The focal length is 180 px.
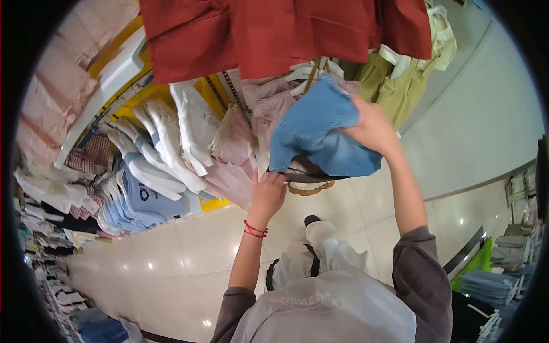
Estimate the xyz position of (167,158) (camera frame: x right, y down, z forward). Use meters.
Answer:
(-0.292, -0.053, 0.384)

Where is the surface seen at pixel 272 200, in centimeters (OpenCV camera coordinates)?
(-1.9, 4.7, 38.5)

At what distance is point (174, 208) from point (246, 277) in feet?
3.097

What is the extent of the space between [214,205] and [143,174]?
865mm

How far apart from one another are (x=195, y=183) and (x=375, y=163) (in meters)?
0.461

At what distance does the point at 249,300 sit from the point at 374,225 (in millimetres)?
1275

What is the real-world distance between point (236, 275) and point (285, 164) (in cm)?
28.7

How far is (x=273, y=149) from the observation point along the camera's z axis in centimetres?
37.0

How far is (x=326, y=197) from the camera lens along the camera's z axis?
1.399 m

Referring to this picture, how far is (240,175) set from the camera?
816 mm

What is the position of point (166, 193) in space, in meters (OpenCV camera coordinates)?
(-0.445, 0.056, 0.582)

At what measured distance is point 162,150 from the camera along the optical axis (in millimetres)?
379

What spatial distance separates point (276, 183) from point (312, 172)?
1.140 ft

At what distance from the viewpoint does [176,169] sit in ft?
1.313

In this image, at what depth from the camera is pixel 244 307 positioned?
267 millimetres

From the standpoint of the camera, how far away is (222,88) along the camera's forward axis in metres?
0.702

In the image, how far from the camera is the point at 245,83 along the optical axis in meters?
0.483

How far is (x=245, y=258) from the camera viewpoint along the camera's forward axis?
350mm
